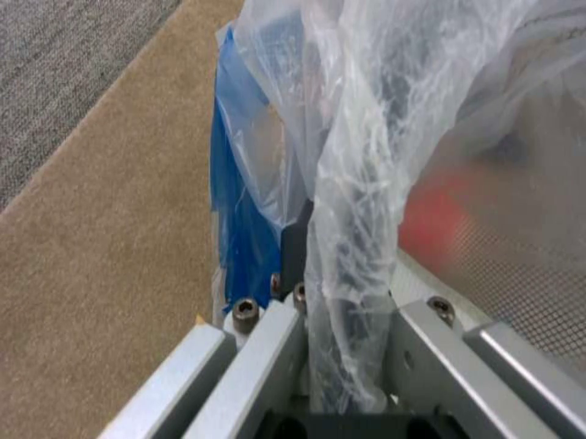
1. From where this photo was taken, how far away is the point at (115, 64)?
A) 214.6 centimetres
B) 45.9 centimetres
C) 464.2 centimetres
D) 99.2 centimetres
B
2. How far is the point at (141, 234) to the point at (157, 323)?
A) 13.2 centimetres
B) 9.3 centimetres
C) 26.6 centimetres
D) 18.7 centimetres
B
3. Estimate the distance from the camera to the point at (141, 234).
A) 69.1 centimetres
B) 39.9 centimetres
B
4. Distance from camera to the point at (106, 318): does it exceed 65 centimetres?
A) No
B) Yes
A
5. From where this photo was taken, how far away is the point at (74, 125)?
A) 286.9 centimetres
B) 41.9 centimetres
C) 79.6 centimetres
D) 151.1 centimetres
B
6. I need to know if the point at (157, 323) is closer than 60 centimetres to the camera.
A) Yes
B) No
A
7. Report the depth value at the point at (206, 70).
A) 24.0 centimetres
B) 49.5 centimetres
B
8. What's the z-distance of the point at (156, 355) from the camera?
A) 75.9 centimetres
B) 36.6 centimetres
B
